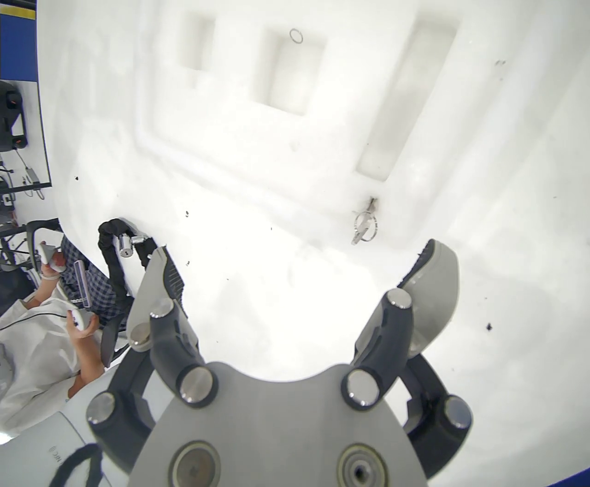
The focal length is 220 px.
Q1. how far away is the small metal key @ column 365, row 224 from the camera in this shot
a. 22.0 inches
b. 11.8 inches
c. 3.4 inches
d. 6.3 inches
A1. d. 6.3 inches

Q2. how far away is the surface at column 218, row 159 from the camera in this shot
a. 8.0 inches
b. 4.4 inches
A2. a. 8.0 inches

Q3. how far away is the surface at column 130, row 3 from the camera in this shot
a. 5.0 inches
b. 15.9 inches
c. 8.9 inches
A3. c. 8.9 inches

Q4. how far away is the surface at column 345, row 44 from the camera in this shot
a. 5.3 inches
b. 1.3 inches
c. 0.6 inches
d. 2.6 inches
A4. a. 5.3 inches

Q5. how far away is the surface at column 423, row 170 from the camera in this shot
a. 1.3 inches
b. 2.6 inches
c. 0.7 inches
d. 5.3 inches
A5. d. 5.3 inches

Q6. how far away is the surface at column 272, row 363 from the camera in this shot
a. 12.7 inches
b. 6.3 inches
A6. a. 12.7 inches

